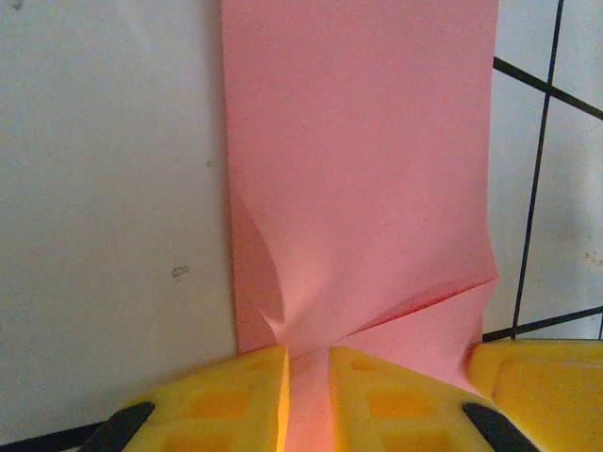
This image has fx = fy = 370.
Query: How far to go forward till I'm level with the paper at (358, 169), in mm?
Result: Around 27 mm forward.
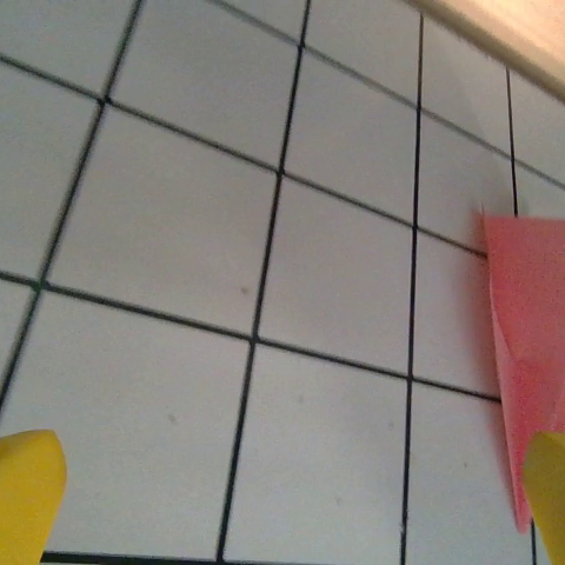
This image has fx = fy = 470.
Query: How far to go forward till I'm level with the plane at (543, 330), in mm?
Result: Around 191 mm forward.
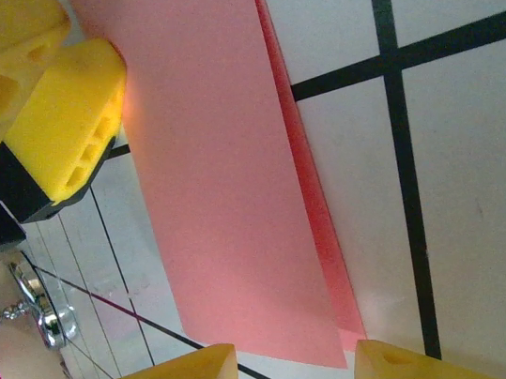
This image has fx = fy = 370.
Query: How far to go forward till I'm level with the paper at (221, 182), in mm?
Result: Around 48 mm forward.
